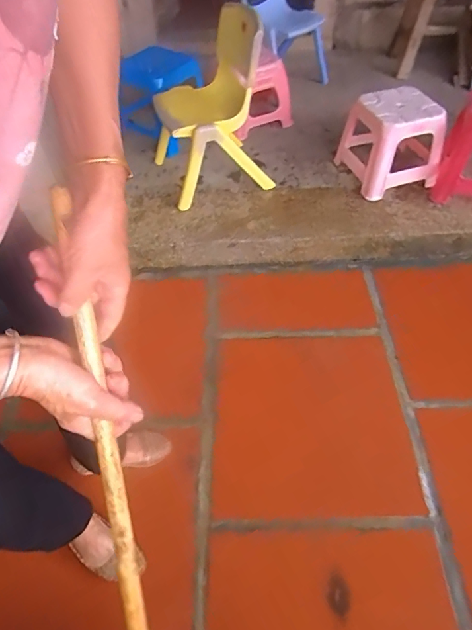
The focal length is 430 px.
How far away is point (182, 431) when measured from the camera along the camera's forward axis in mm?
1084

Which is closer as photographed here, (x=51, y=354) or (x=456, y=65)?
(x=51, y=354)

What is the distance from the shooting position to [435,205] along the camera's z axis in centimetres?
136.3

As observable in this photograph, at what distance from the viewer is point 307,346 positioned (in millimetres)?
1221

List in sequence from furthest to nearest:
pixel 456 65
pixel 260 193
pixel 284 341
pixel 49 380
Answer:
pixel 456 65 → pixel 260 193 → pixel 284 341 → pixel 49 380

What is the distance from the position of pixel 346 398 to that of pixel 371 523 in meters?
0.299

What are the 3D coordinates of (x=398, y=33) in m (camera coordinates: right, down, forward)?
(0.677, -1.174, 1.783)

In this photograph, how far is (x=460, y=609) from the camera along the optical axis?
83.2cm

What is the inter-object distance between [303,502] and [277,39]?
63.94 inches

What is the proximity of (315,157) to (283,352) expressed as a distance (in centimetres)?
77.5

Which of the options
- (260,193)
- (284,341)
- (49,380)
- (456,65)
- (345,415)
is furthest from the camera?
(456,65)

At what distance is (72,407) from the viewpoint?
0.381 meters

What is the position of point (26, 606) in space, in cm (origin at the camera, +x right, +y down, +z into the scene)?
(-45.9, 63.8, 93.8)

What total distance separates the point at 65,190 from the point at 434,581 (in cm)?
97.6

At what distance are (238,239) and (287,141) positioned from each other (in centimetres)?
58.4

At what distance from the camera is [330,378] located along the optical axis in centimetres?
115.5

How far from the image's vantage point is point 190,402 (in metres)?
1.143

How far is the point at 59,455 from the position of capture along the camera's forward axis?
3.488ft

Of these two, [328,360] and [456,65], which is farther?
[456,65]

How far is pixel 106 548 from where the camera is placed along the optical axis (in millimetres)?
858

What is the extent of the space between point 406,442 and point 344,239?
623 mm

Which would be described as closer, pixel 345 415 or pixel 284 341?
pixel 345 415

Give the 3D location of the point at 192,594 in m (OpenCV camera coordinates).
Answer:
(-0.089, 0.564, 0.865)
